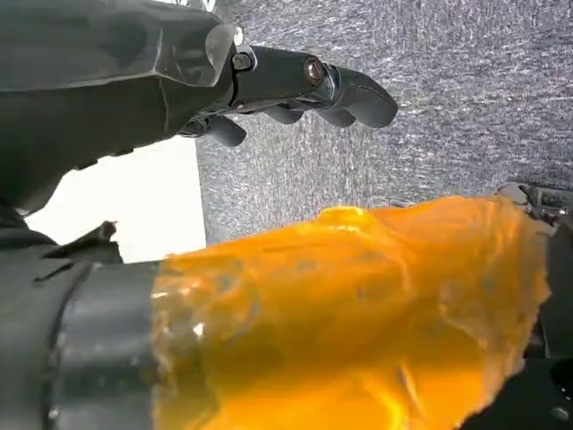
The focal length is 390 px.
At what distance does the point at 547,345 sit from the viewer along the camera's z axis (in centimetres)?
24.2

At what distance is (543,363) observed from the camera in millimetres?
215

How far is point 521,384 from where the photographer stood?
0.199m

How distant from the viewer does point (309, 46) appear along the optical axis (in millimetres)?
1122
